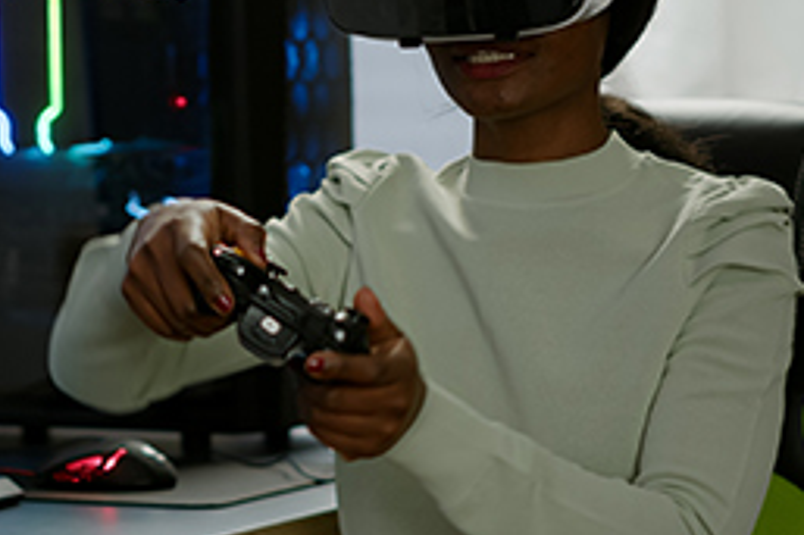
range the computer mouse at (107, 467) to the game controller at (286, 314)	0.5 metres.
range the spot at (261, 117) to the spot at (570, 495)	0.8 metres.
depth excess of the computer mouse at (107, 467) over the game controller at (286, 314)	0.5 metres.
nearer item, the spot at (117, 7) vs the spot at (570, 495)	The spot at (570, 495).
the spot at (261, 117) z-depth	2.8 metres.
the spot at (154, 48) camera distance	2.8 metres.
